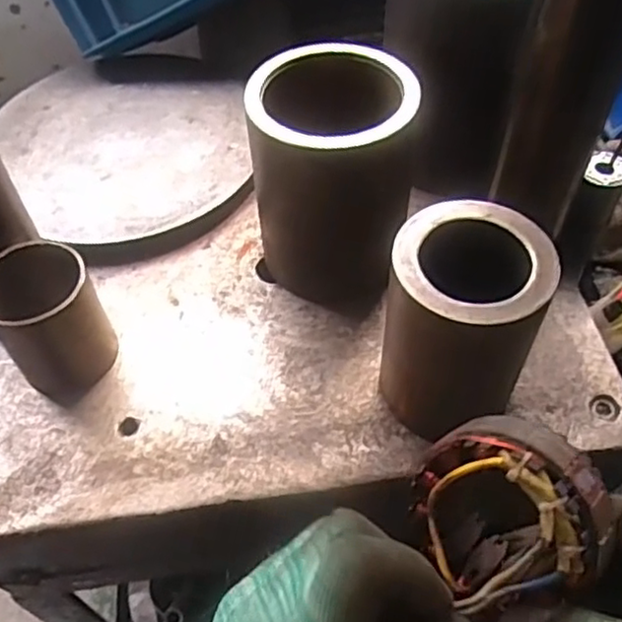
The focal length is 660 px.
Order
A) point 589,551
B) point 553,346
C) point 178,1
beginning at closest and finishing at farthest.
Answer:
point 589,551 < point 553,346 < point 178,1

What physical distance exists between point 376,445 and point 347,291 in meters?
0.119

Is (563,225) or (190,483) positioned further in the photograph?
(563,225)

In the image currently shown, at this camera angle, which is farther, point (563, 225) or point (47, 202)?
point (47, 202)

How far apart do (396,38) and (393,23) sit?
0.041 ft

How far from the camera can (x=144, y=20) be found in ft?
2.065

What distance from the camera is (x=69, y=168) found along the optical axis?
0.586 m

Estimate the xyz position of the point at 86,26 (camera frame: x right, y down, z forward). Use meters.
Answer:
(-0.217, -0.275, 0.637)

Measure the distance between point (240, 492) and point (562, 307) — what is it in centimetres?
27.5

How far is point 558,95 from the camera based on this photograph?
40.9 centimetres

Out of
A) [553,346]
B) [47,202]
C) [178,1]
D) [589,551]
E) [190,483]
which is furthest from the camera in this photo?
[178,1]

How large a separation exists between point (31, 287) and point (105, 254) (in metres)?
0.110

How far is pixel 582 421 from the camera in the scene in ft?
1.449

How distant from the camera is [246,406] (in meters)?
0.455

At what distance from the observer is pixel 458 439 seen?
0.298 meters

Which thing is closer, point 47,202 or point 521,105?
point 521,105

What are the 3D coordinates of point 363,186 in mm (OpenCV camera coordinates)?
(34, -81, 429)

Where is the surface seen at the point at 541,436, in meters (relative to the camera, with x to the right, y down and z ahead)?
(0.102, 0.055, 0.289)

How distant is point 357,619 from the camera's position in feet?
0.741

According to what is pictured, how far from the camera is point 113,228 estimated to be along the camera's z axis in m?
0.533

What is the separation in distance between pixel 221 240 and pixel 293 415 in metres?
0.180

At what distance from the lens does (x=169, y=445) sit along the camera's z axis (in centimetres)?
44.1

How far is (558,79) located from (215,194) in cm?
28.3
